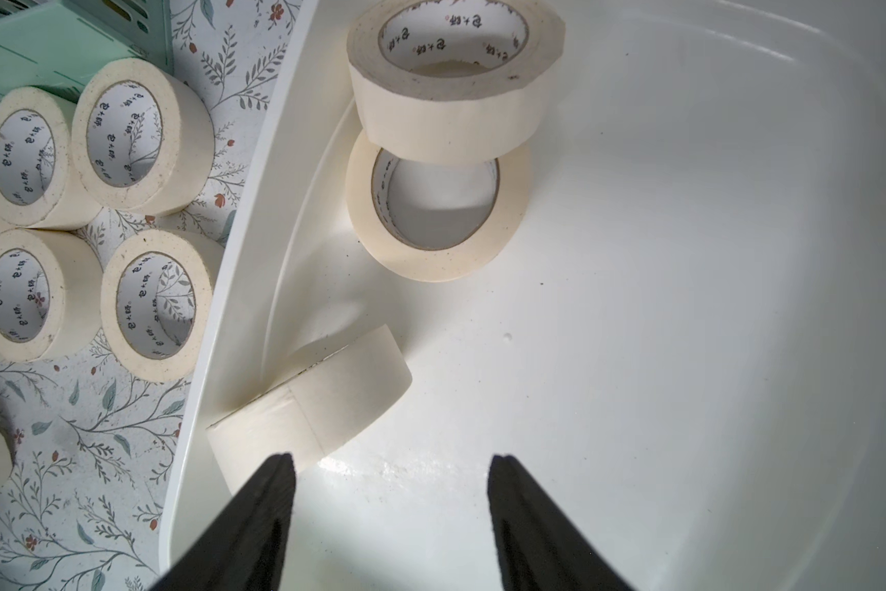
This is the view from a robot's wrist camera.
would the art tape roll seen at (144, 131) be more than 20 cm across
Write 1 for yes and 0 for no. 0
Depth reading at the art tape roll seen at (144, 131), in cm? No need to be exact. 33
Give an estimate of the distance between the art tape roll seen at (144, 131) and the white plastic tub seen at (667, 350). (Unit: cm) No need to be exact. 46
